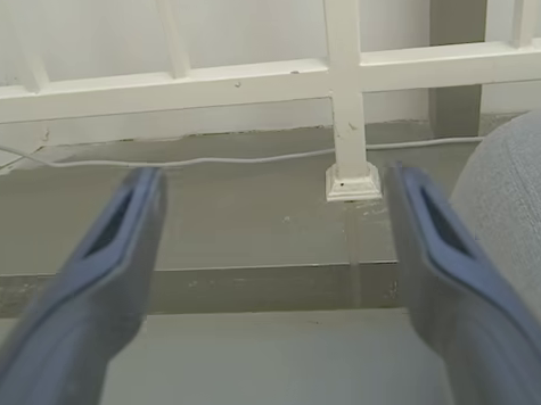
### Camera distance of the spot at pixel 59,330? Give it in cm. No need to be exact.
around 8 cm

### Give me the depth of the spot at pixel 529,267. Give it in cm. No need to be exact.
around 29 cm

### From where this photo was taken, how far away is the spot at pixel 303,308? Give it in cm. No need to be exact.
around 68 cm

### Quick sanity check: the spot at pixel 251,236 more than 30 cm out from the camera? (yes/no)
yes

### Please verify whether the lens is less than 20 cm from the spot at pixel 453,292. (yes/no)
yes

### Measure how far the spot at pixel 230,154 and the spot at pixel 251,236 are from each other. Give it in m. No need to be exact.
around 0.21 m

